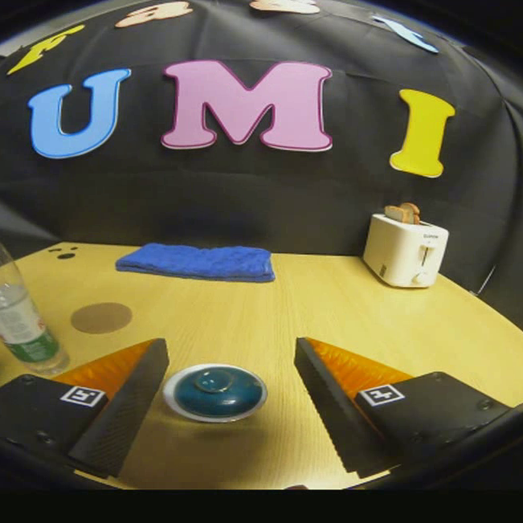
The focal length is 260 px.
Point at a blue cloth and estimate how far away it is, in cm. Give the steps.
Position in the image: (234, 263)
Opposite edges: (121, 258), (271, 265)
Size in pixels = sqrt((271 - 121)**2 + (265 - 258)**2) = 150 px
Real size ~ 35.7 cm
Depth = focal length * real size / size in pixels = 260 * 35.7 / 150 = 61.9 cm
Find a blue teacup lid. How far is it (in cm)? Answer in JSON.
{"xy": [214, 391], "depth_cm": 18.9}
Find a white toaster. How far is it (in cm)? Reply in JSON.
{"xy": [402, 257], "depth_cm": 47.7}
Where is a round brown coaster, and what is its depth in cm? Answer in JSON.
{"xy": [103, 317], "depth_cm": 37.3}
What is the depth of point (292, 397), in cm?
22.9
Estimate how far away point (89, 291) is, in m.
0.463
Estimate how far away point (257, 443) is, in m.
0.167
